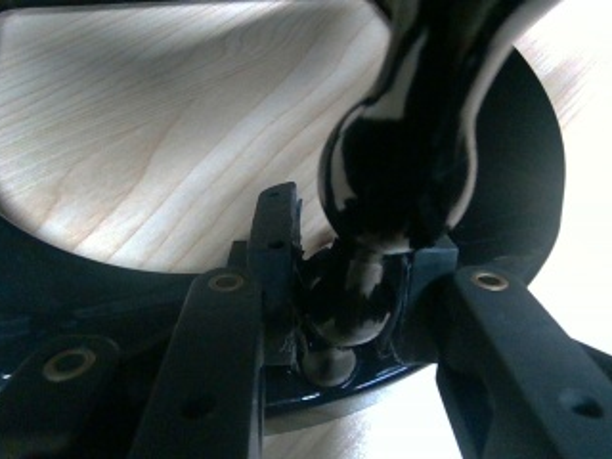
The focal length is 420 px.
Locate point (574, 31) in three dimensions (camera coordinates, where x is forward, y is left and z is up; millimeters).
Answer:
(225, -147, 108)

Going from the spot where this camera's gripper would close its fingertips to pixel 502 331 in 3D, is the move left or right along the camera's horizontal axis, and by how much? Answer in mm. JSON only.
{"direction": "right", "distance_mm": 21}

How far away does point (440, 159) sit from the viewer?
0.061 meters

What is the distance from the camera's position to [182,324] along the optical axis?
6.6 centimetres

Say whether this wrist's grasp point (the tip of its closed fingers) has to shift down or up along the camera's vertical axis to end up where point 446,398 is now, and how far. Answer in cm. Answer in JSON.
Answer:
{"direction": "down", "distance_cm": 3.0}

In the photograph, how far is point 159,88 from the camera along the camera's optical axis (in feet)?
0.559

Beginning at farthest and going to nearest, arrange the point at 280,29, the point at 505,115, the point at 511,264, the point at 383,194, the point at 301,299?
the point at 280,29 → the point at 505,115 → the point at 511,264 → the point at 301,299 → the point at 383,194

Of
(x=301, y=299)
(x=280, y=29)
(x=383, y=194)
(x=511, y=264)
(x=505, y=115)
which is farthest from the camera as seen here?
(x=280, y=29)

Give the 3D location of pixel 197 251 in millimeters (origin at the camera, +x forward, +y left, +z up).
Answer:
(128, 33, -7)

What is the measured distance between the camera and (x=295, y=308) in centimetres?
8.4

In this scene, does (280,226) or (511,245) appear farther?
(511,245)

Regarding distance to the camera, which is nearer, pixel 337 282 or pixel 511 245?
pixel 337 282

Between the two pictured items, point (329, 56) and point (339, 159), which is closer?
point (339, 159)

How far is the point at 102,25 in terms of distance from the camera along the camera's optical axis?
193 mm

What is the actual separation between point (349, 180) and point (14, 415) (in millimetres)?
56

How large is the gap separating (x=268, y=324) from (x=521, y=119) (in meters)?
0.152

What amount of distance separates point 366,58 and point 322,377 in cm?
15.6

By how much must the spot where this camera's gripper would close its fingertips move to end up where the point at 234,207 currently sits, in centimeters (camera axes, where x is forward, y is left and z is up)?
(2.7, 3.3, 0.9)

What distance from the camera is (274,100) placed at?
17.2cm

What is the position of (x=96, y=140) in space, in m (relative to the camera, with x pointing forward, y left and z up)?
(0.151, 0.077, 0.033)

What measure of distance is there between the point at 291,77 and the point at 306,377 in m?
0.134

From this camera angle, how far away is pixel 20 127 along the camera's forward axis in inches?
5.98

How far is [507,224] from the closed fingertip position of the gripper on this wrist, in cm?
6.3

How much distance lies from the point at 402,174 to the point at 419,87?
1.3 centimetres

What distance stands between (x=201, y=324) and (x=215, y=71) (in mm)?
143

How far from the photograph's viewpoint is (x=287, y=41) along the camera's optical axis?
0.198m

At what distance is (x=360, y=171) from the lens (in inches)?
2.56
